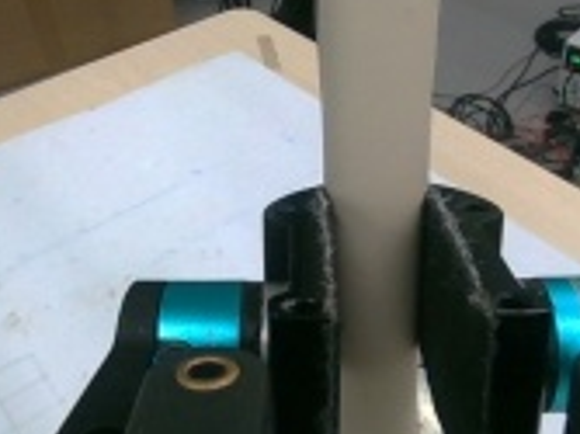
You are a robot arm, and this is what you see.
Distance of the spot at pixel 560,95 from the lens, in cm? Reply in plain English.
The camera is separated from the spot at pixel 560,95 by 166.0 centimetres.
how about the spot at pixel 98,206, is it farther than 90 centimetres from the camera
No.
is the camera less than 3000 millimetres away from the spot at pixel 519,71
Yes.
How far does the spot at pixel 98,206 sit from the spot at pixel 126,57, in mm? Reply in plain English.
Measured in 3D, the distance from the spot at pixel 126,57 to the spot at pixel 98,206 is 230 millimetres.
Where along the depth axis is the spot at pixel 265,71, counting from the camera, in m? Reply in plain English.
The range from the camera to the spot at pixel 265,71 is 0.600 metres.
